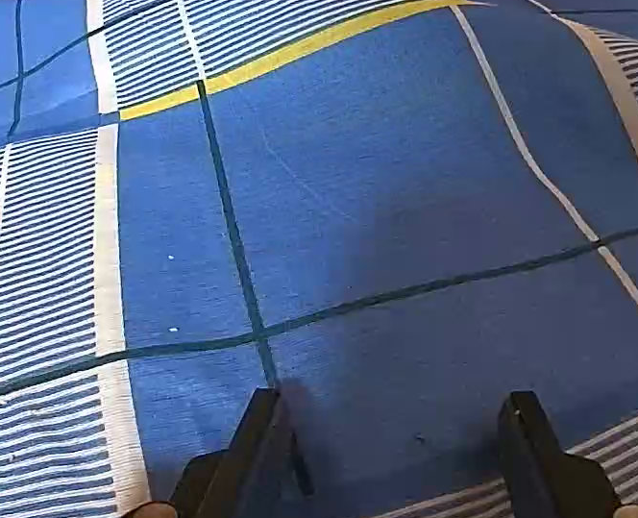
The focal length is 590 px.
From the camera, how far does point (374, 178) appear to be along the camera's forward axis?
0.177 m

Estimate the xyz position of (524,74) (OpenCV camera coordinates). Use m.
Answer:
(0.069, -0.063, 0.186)

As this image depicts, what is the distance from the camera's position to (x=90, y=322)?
0.145 m

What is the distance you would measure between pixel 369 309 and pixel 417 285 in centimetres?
1.5

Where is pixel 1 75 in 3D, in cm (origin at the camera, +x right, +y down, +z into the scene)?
(-14.6, -8.1, 23.2)

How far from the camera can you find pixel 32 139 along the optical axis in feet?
0.660

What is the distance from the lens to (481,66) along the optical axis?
0.621 ft

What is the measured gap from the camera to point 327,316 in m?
0.144

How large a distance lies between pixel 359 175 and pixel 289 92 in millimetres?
47

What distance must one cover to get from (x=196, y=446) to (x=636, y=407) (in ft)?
0.328

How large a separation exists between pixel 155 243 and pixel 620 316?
0.418 feet

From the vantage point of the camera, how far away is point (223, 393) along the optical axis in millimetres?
130

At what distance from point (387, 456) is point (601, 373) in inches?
2.17

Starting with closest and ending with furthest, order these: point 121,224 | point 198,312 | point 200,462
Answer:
point 200,462, point 198,312, point 121,224

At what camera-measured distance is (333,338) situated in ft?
0.458

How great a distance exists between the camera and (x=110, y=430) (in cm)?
12.5

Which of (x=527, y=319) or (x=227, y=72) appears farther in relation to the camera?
(x=227, y=72)

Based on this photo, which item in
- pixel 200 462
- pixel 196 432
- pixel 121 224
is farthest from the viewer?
pixel 121 224

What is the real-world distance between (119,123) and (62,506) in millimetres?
139

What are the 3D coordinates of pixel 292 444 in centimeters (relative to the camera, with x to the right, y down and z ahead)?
(-0.6, 3.8, 11.8)

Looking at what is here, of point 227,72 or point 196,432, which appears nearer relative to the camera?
point 196,432

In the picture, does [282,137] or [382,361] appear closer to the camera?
[382,361]

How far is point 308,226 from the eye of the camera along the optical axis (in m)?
0.165
